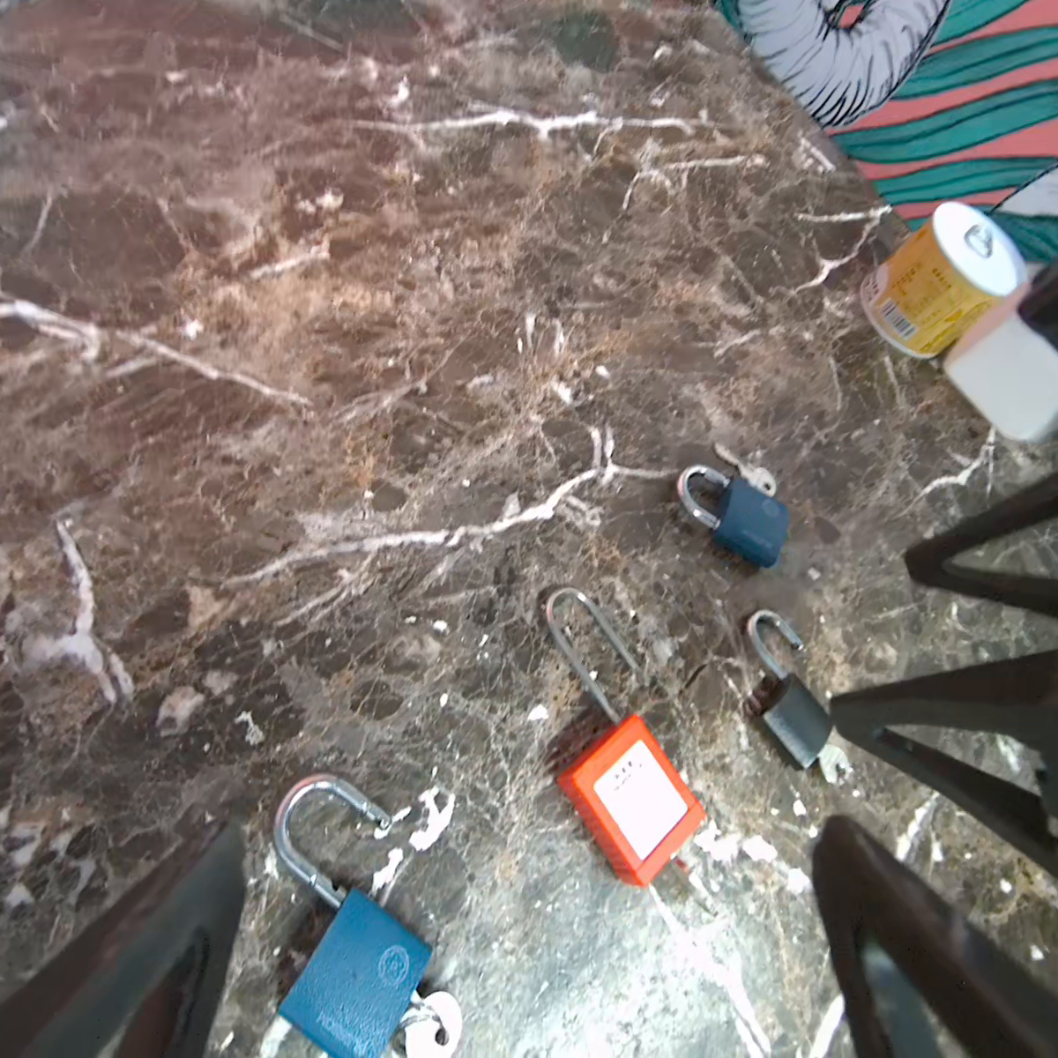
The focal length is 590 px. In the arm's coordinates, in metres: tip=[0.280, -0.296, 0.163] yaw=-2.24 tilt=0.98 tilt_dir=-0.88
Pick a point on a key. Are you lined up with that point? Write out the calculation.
Key: at (435, 1025)
Where the gripper would land if lowered vertically: (398, 851)
Offset right in the picture: about 0.015 m
Offset up in the picture: about -0.048 m
Picture right, in the arm's axes = (cos(yaw), sin(yaw)) = (cos(-2.24), sin(-2.24)) = (-0.620, -0.784)
Picture up, in the arm's axes = (-sin(yaw), cos(yaw)) = (0.784, -0.620)
Move = offset right * picture right + offset up * picture up = 0.015 * (-0.620, -0.784) + (-0.048) * (0.784, -0.620) = (-0.047, 0.018) m
New position = tip + move = (0.280, -0.296) + (-0.047, 0.018) = (0.233, -0.278) m
Distance to move = sqrt((-0.047)^2 + 0.018^2) = 0.050 m
Lined up (within 0.02 m)? 0.050 >= 0.02, so no
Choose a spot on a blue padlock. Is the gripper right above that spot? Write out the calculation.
Blue padlock: at (354, 979)
Where the gripper would land if lowered vertically: (398, 851)
Offset right in the picture: about -0.013 m
Offset up in the picture: about -0.033 m
Picture right, in the arm's axes = (cos(yaw), sin(yaw)) = (cos(-2.24), sin(-2.24)) = (-0.620, -0.784)
Picture up, in the arm's axes = (-sin(yaw), cos(yaw)) = (0.784, -0.620)
Move = offset right * picture right + offset up * picture up = -0.013 * (-0.620, -0.784) + (-0.033) * (0.784, -0.620) = (-0.018, 0.031) m
New position = tip + move = (0.280, -0.296) + (-0.018, 0.031) = (0.262, -0.265) m
Distance to move = sqrt((-0.018)^2 + 0.031^2) = 0.036 m
Lined up (within 0.02 m)? 0.036 >= 0.02, so no
